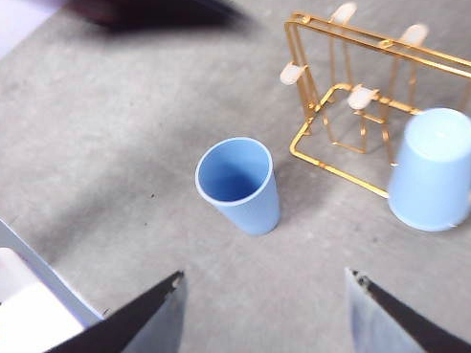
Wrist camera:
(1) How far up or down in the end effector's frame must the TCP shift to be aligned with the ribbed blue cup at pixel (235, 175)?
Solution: Shift 8.7cm down.
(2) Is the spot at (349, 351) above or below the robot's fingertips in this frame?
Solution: The spot at (349, 351) appears below the robot's fingertips in the frame.
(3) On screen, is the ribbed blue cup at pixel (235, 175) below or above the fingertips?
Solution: In the frame, the ribbed blue cup at pixel (235, 175) is above the fingertips.
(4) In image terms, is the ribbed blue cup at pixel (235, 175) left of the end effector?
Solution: yes
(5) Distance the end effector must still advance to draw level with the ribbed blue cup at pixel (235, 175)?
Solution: I'd say 38.1cm.
